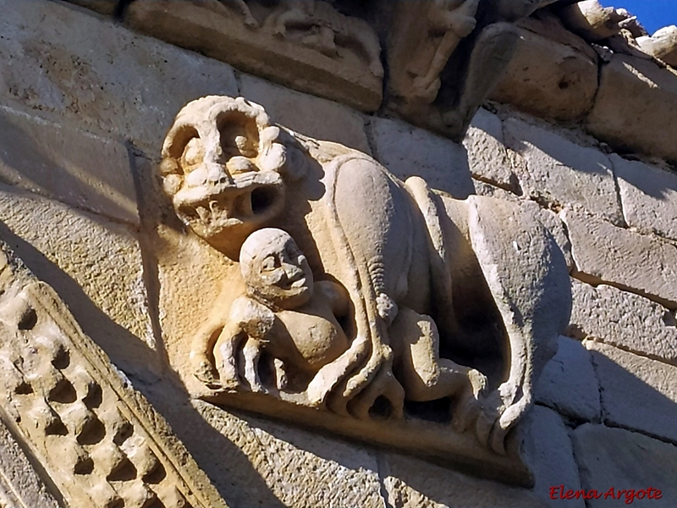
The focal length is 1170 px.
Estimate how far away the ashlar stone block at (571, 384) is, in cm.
315.6
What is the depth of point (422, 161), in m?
2.877
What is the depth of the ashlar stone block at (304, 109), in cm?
272.7
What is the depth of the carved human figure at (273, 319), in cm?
206.4
